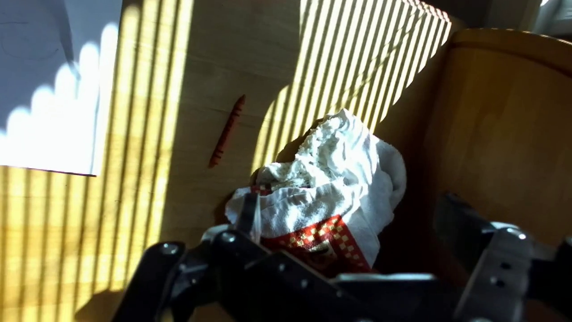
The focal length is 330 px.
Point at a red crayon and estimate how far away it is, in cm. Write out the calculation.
Location: (226, 130)
Edges: (211, 167), (243, 94)
Span in pixels = √((243 - 211)² + (167 - 94)²) = 80 px
Actual span ≈ 9.1 cm
Distance from the camera = focal length × actual span / span in pixels = 330 × 9.1 / 80 = 37.5 cm
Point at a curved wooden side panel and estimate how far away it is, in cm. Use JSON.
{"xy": [509, 120], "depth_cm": 41.1}
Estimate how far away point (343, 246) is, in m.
0.387
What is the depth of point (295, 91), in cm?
39.9
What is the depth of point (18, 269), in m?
0.319
